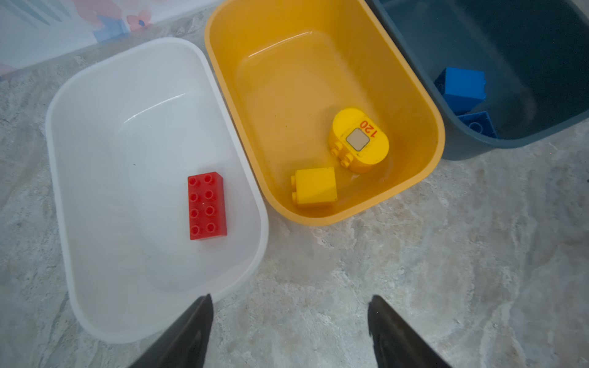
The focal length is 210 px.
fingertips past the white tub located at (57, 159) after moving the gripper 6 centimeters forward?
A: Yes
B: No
B
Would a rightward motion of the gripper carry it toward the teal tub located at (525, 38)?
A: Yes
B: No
A
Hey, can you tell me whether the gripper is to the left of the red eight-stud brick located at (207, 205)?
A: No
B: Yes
A
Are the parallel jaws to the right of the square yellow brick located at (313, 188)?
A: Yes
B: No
B
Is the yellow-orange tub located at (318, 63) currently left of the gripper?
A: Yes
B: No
B
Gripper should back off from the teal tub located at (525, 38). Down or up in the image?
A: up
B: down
B
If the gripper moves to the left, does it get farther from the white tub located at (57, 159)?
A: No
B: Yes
A
